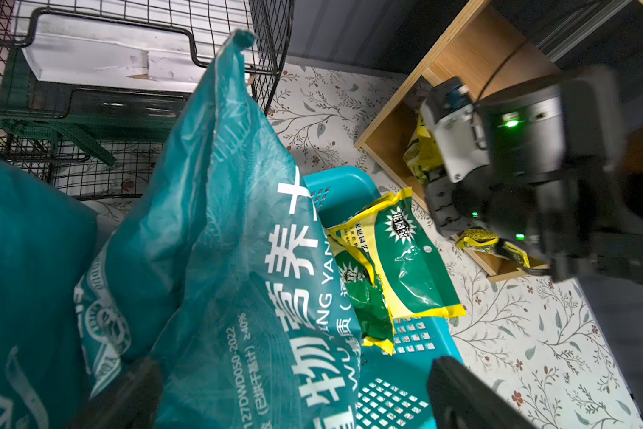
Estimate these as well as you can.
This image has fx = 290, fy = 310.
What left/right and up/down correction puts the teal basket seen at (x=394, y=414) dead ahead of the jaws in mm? Approximately 104 mm to the right and 211 mm down.
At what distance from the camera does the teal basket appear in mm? Roughly 285 mm from the viewpoint.
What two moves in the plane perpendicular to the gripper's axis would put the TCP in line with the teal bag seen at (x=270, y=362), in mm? The in-plane displacement from the gripper axis to the teal bag seen at (x=270, y=362) amounts to 9 mm to the left and 28 mm down.
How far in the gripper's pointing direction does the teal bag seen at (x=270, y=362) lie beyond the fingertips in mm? The teal bag seen at (x=270, y=362): 24 mm.
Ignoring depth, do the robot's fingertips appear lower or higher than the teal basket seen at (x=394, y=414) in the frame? In the frame, the robot's fingertips appear higher than the teal basket seen at (x=394, y=414).
